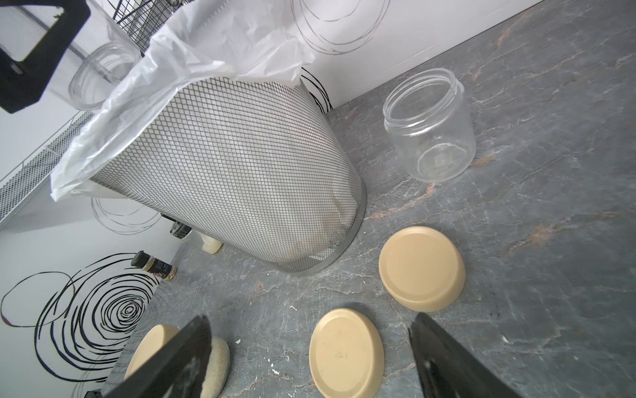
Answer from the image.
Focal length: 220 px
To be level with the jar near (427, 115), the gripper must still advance 170 millimetres.
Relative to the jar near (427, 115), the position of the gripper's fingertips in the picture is lower.
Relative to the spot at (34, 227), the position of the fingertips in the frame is lower.
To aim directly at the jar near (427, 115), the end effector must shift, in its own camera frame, up.
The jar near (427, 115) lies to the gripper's right.
